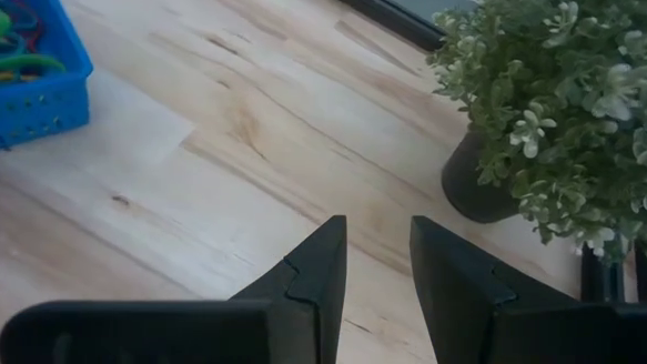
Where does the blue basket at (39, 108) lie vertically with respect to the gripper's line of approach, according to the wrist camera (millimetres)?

15 up

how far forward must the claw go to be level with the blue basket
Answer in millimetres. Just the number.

107

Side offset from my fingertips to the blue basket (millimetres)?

186 to the left

